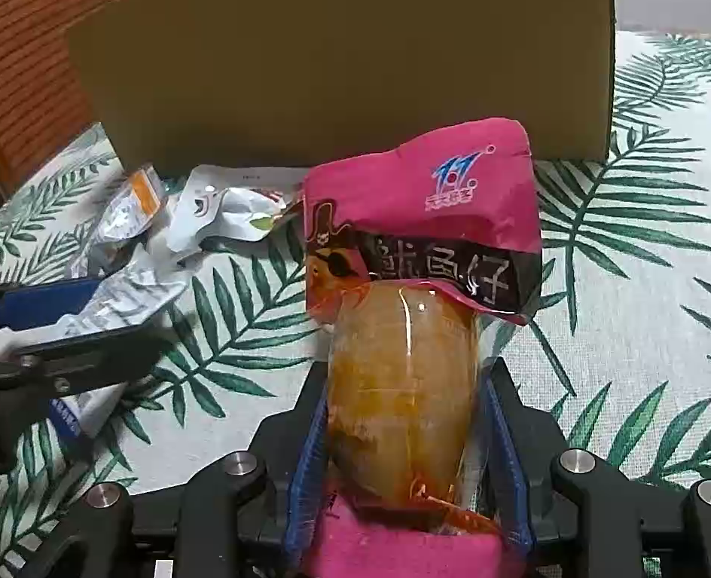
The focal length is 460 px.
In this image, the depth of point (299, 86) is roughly 0.207m.
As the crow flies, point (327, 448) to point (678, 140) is 0.223m.
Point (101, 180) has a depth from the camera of 0.326m.
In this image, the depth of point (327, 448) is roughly 0.098m.
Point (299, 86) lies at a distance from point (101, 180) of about 0.215m.
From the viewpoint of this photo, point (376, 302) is 0.104m away.
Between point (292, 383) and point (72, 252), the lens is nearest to point (292, 383).
